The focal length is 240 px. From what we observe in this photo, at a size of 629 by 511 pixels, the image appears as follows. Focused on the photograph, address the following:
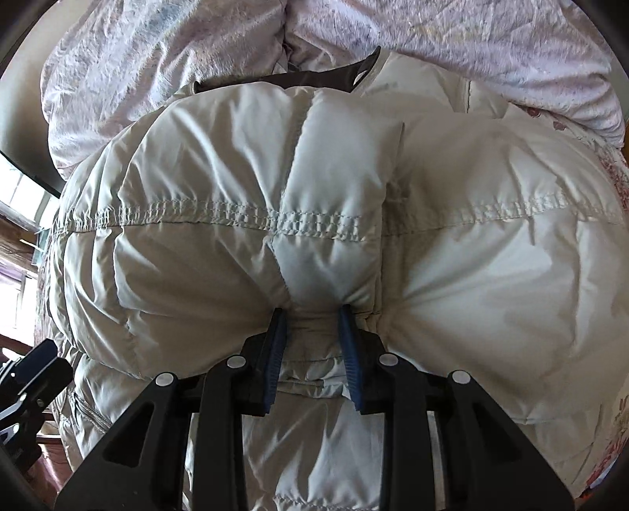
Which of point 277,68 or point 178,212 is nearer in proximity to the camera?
point 178,212

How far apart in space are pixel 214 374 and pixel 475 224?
0.384 ft

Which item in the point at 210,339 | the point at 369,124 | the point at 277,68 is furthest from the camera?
the point at 277,68

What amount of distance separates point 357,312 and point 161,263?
3.53 inches

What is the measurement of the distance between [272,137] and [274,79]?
0.512 feet

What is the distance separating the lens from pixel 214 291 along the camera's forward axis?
0.099 meters

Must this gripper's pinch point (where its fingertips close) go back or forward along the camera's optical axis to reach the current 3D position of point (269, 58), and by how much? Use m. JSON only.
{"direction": "forward", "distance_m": 0.062}

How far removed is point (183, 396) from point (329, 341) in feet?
0.215

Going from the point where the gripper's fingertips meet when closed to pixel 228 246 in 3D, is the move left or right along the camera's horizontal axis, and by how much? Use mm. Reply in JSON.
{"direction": "left", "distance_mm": 36}

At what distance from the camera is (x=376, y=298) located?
0.342 ft

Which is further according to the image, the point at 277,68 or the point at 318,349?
the point at 277,68

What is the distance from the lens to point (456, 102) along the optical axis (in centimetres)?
13.7

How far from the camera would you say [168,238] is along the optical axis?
9.2 cm

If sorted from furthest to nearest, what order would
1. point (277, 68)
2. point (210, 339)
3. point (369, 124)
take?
1. point (277, 68)
2. point (210, 339)
3. point (369, 124)

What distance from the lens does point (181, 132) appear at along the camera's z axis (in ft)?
0.289

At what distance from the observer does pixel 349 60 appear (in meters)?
0.193

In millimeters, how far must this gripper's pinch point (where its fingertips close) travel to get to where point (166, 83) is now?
311

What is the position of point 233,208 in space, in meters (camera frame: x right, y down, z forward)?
(-0.032, -0.019, 0.091)

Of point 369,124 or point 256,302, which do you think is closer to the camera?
point 369,124

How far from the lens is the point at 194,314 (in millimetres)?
98

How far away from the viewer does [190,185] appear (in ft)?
0.297

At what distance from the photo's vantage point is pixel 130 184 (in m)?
0.090

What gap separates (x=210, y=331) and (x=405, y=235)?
0.318 feet

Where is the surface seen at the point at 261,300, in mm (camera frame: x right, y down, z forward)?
(-23, 20, 105)

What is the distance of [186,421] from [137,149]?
0.124 meters

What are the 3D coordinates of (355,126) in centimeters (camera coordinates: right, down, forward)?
(1.5, -4.8, 8.0)

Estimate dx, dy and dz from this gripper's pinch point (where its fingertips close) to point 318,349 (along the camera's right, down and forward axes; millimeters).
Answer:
(1, 5, -26)
